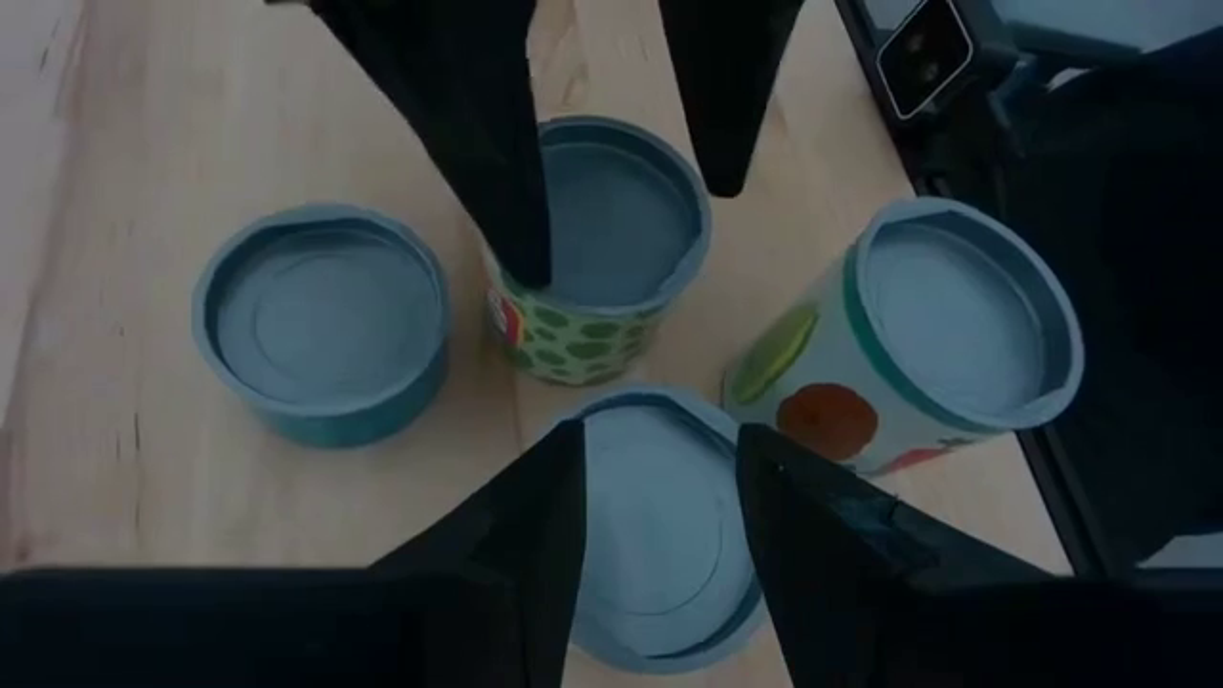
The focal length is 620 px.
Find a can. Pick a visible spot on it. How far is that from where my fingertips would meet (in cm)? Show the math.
Where the fingertips would meet: at (672, 458), depth ≈ 11.0 cm
Can: at (920, 360), depth ≈ 15.7 cm
Ahead = object depth - fingertip depth = 15.7 - 11.0 = 4.7 cm
Right of the fingertips ≈ 6.7 cm
Down from the fingertips ≈ -1.7 cm
Total distance = √(ahead² + right² + down²) = √(4.7² + 6.7² + (-1.7)²) = 8.4 cm
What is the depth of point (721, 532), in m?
0.149
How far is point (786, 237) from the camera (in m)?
0.261
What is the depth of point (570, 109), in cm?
26.1
